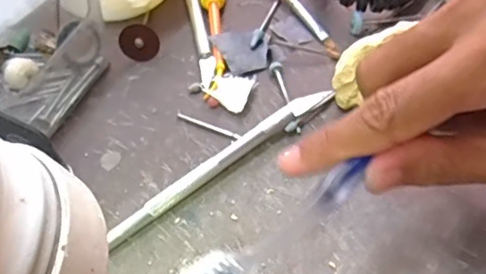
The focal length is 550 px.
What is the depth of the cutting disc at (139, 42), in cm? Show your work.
Edges: (118, 42), (160, 42)
Real size across the view ≈ 2.4 cm
Size in the image = 160 - 118 = 42 px
Depth = focal length × real size / size in the image = 550 × 2.4 / 42 = 31.4 cm
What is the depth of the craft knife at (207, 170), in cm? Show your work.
Edges: (107, 239), (331, 90)
Real size across the view ≈ 12.9 cm
Size in the image = √((331 - 107)² + (239 - 90)²) = 269 px
Depth = focal length × real size / size in the image = 550 × 12.9 / 269 = 26.4 cm
